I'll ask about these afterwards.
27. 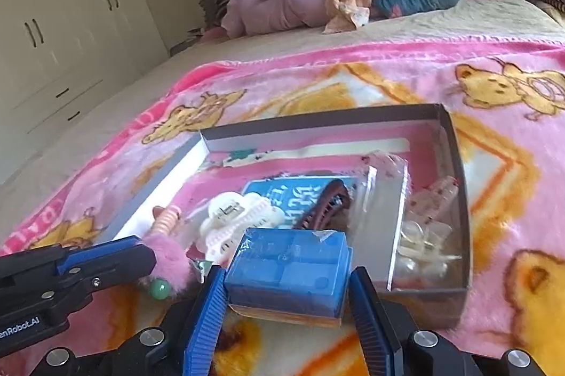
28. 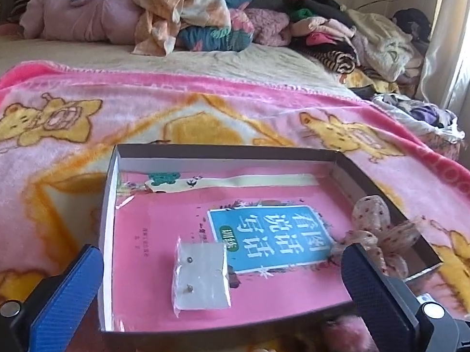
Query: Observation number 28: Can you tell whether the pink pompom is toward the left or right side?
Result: right
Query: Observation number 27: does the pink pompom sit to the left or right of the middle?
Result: left
